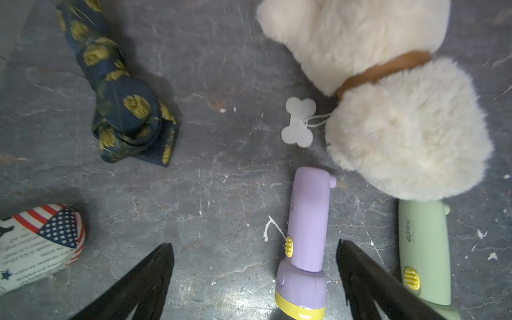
How far left or right should I steer the arm to line up with the purple flashlight? (in centimeters) No need to be exact. Count right as positive.
4
What is the forward (approach-axis) distance from the jaw tips to the purple flashlight? (in centimeters) No need to be exact.
3
